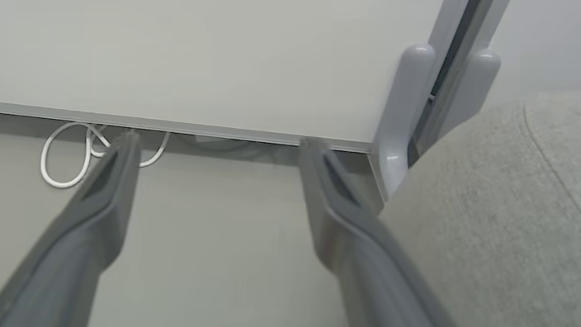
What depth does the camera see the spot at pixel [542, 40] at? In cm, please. about 52.5 centimetres
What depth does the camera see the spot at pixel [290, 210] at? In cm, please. about 61.2 centimetres
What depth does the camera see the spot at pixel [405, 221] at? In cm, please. about 28.3 centimetres
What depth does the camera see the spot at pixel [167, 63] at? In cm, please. about 52.8 centimetres
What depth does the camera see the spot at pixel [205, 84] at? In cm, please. about 55.1 centimetres
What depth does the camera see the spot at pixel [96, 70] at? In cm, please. about 53.0 centimetres
